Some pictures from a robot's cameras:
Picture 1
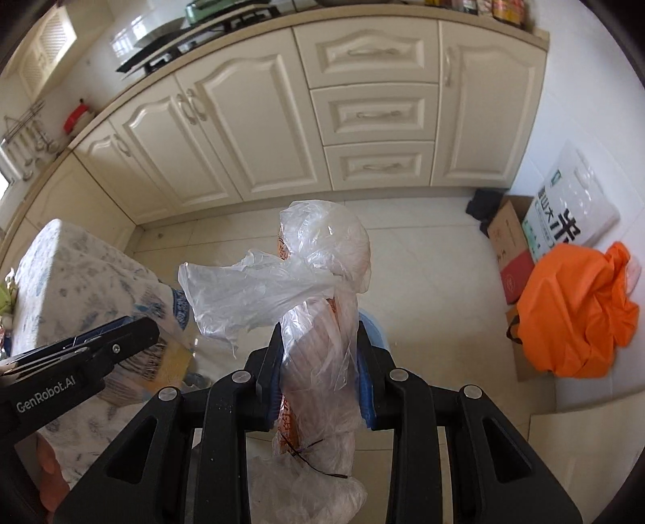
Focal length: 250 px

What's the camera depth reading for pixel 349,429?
~9.8 cm

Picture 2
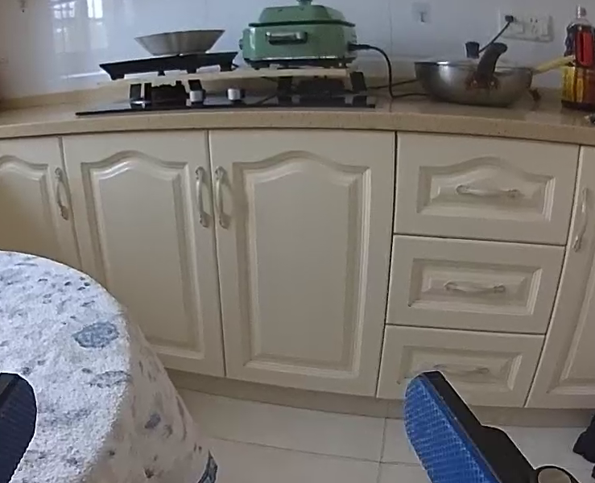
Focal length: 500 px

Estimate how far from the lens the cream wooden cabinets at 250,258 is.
~114.2 cm

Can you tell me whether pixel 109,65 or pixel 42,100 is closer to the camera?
pixel 109,65

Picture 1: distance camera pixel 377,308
~78.6 cm

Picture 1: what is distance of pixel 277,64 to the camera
~53.6 cm

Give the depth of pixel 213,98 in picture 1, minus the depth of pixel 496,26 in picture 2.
-70.0 cm

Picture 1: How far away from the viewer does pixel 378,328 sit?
~50.2 cm

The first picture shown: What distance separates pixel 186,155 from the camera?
~83.1 cm

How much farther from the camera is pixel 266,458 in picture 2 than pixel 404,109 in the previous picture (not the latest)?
48.5 cm

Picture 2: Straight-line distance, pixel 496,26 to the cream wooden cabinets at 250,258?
~101.1 cm

